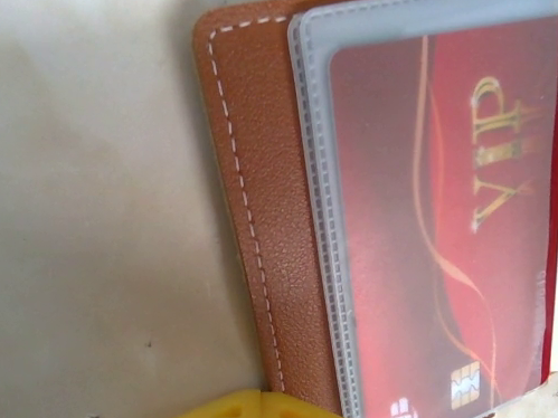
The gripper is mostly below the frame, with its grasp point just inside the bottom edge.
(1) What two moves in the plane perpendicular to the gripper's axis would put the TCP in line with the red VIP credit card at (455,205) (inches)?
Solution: It's 1.5 inches to the right and 1.7 inches up in the gripper's frame.
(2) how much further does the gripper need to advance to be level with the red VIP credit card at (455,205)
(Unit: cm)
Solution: The red VIP credit card at (455,205): 1.2 centimeters.
